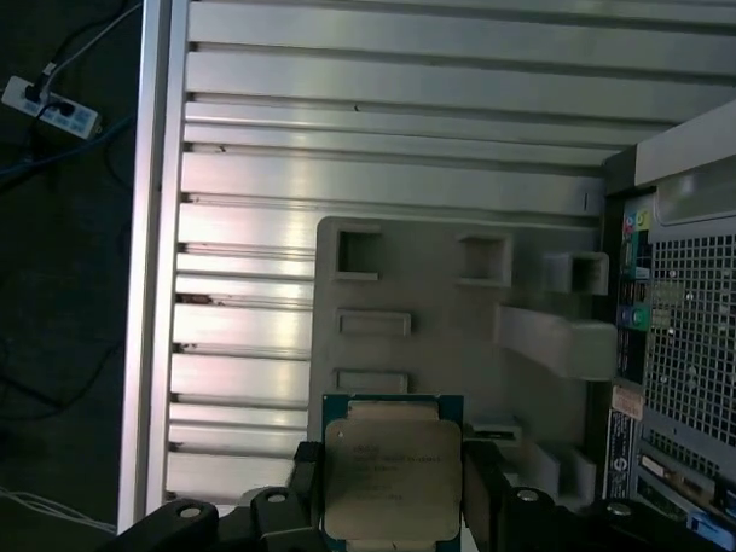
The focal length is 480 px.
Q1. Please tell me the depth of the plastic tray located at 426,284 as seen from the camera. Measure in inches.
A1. 14.6 inches

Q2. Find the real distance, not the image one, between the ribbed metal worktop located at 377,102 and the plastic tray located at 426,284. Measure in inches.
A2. 5.8 inches

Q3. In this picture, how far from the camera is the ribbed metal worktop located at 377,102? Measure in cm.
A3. 37.6 centimeters

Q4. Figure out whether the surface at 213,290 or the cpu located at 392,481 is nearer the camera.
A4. The cpu located at 392,481

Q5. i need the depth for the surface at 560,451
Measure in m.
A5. 0.369 meters

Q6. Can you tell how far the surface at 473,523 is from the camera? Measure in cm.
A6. 13.4 centimeters

